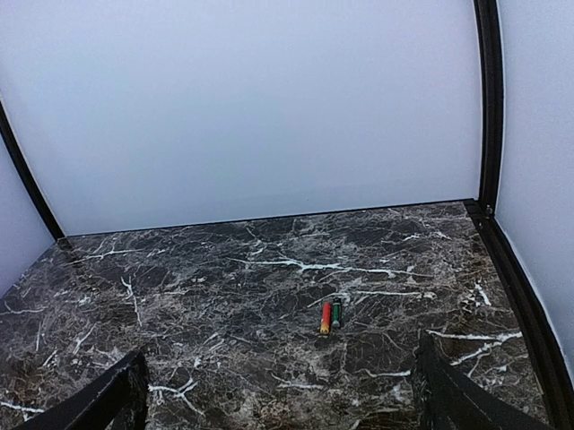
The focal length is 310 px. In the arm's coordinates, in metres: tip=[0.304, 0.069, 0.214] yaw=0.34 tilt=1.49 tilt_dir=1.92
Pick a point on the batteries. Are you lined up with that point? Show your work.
Batteries: pixel (331, 315)
Spot straight below the gripper: below the picture
Gap right in the picture: about 0.021 m
Gap up in the picture: about 0.195 m
Picture right, in the arm's axes = (cos(yaw), sin(yaw)) = (cos(0.34), sin(0.34)) = (0.943, 0.333)
Picture up, in the arm's axes = (-sin(yaw), cos(yaw)) = (-0.333, 0.943)
Move = gap right * picture right + gap up * picture up = 0.021 * (0.943, 0.333) + 0.195 * (-0.333, 0.943) = (-0.045, 0.191) m
New position = tip + move = (0.304, 0.069) + (-0.045, 0.191) = (0.259, 0.260) m
Distance to move = sqrt((-0.045)^2 + 0.191^2) = 0.196 m
Lined up (within 0.02 m)? 0.196 >= 0.02, so no
